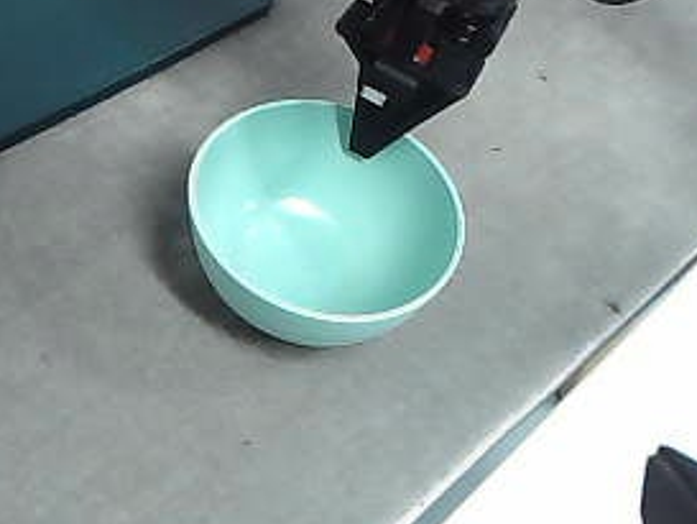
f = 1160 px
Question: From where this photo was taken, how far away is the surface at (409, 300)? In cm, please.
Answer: 50.5 cm

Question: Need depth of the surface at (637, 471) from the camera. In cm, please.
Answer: 53.7 cm

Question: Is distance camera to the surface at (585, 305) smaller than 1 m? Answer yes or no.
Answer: Yes

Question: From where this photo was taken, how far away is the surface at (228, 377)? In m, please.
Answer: 0.500 m

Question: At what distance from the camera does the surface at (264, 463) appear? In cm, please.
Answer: 48.0 cm

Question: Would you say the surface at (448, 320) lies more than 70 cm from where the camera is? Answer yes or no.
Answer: No

